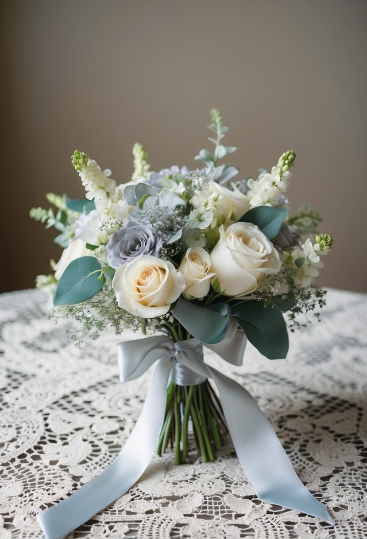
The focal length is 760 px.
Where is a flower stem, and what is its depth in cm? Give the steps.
Location: (177, 426)
Opposite edges: (176, 464), (177, 386)
Size in the image = √((177 − 176)² + (464 − 386)²) = 78 px
Physical size ≈ 8.0 cm
Distance = focal length × physical size / size in the image = 760 × 8.0 / 78 = 77.9 cm
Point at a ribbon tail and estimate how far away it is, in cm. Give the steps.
Location: (263, 451)
Opposite edges: (206, 365), (330, 523)
Size in the image = √((330 − 206)² + (523 − 365)²) = 201 px
Physical size ≈ 19.5 cm
Distance = focal length × physical size / size in the image = 760 × 19.5 / 201 = 73.7 cm
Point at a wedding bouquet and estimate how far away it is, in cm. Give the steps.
Location: (186, 262)
Opposite edges: (30, 214), (323, 303)
Size in the image = √((323 − 30)² + (303 − 214)²) = 306 px
Physical size ≈ 28.8 cm
Distance = focal length × physical size / size in the image = 760 × 28.8 / 306 = 71.5 cm
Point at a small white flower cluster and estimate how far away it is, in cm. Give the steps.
Location: (103, 205)
Opposite edges: (94, 160), (102, 259)
Size in the image = √((102 − 94)² + (259 − 160)²) = 99 px
Physical size ≈ 9.2 cm
Distance = focal length × physical size / size in the image = 760 × 9.2 / 99 = 70.6 cm
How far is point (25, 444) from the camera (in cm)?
77.4
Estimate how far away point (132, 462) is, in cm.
73.9
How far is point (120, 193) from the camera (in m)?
0.73
